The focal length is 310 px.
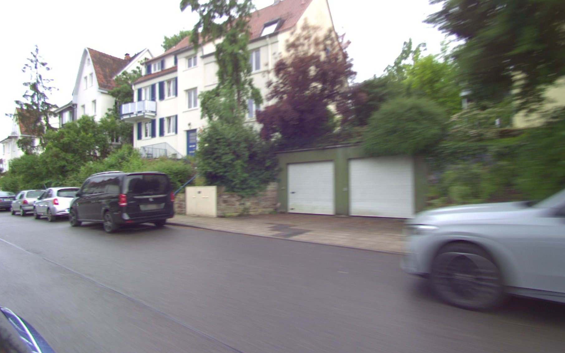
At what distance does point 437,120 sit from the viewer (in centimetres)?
1073

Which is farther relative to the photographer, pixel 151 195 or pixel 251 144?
pixel 251 144

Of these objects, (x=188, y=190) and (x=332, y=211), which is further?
(x=188, y=190)

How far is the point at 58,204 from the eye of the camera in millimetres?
13608

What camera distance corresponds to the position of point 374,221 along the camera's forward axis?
32.9 feet

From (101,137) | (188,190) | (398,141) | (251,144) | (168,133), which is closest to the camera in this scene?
(398,141)

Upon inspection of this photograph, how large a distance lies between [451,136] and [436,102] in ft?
4.86

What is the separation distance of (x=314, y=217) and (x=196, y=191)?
17.8ft

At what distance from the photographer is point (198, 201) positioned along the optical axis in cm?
1322

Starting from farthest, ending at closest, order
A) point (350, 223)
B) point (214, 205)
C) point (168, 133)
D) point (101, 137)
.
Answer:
point (101, 137) > point (168, 133) > point (214, 205) > point (350, 223)

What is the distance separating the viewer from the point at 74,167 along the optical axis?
82.2ft

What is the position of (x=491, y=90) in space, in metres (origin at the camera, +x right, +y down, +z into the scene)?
(5.00, -2.00, 7.56)

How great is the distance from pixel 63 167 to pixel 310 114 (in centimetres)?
2307

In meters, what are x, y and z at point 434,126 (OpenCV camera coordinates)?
(5.01, -1.60, 10.36)

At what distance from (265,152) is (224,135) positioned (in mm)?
2568

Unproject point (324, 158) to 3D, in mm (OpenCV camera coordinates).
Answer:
(1762, -708, 13068)

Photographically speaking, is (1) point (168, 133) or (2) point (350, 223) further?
(1) point (168, 133)

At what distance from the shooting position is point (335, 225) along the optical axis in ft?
30.2

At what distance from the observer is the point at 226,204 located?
40.8ft

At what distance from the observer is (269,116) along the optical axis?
13.4 meters

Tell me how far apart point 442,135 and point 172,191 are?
9338 mm

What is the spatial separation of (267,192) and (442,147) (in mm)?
7119

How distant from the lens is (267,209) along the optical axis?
13931mm
